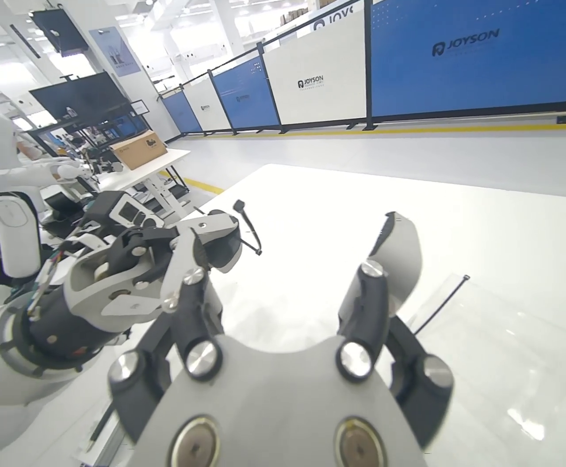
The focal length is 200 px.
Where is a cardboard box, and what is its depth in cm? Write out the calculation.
Position in the image: (138, 149)
Edges: (119, 159), (159, 139)
Size in the image = √((159 − 119)² + (159 − 139)²) = 45 px
True size ≈ 29.9 cm
Distance from the camera = focal length × true size ÷ size in the image = 200 × 29.9 ÷ 45 = 132.9 cm
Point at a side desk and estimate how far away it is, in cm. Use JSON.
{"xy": [173, 155], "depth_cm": 146.2}
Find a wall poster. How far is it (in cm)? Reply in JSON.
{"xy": [115, 49], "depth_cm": 311.2}
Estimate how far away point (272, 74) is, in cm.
249.5
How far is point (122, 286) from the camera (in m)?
0.14
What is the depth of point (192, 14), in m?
3.66
